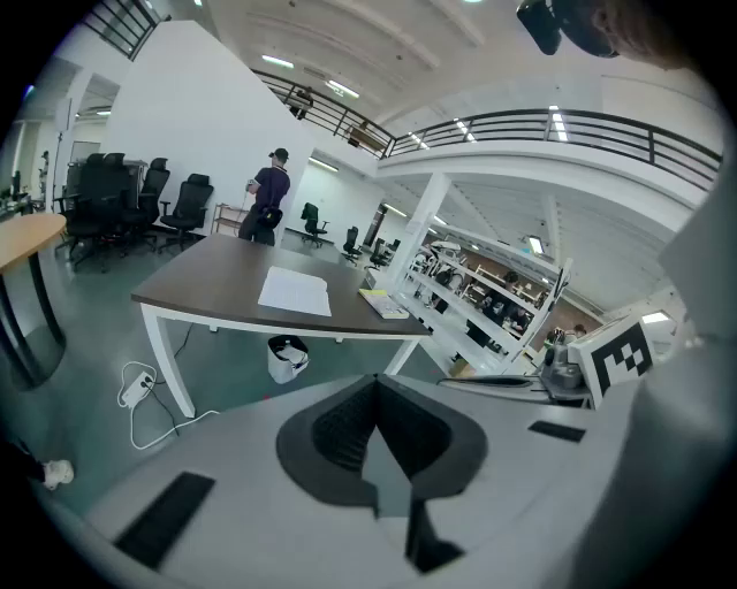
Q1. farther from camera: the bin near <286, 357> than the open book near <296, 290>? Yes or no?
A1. Yes

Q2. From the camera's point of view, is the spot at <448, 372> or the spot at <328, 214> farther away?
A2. The spot at <328, 214>

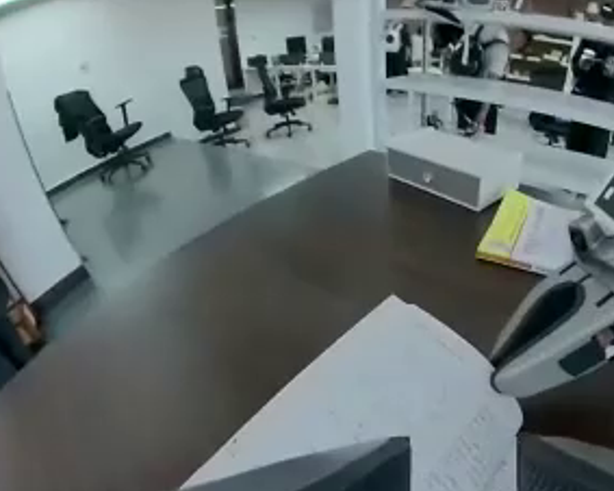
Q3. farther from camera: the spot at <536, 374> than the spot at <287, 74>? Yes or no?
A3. No

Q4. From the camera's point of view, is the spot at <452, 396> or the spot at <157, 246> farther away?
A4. The spot at <157, 246>

